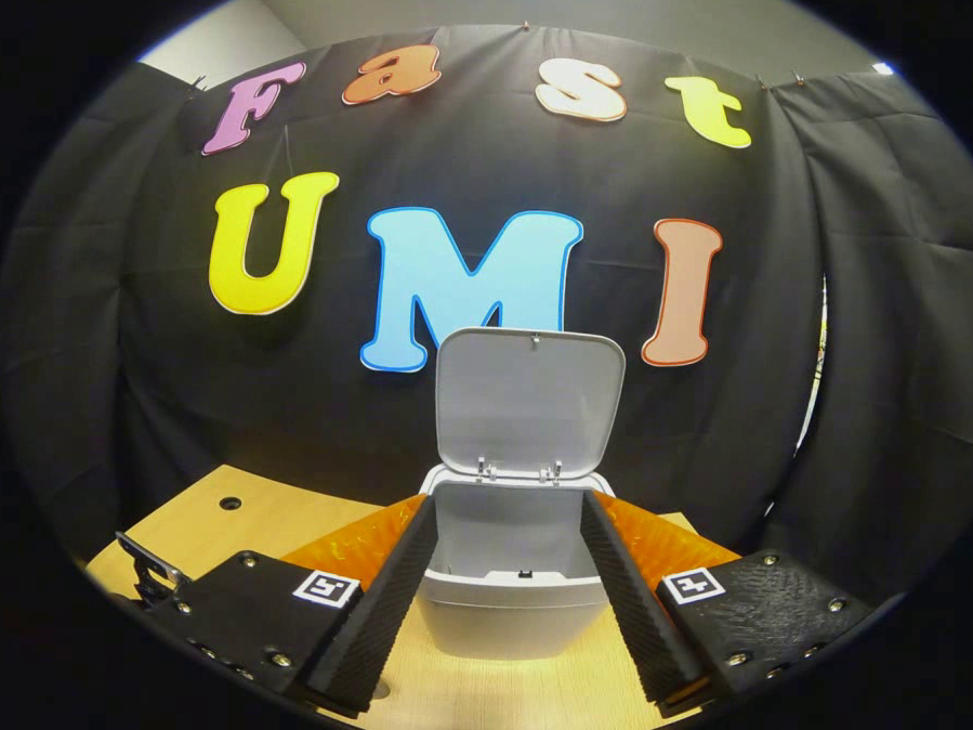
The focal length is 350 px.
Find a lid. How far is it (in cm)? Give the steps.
Position in the image: (530, 382)
Endpoints: (436, 397), (614, 409)
Size in pixels = √((614 − 436)² + (409 − 397)²) = 178 px
Real size ≈ 18.4 cm
Depth = focal length × real size ÷ size in pixels = 350 × 18.4 ÷ 178 = 36.2 cm
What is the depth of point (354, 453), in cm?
57.2
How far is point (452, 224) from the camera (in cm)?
51.4
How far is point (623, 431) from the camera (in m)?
0.59
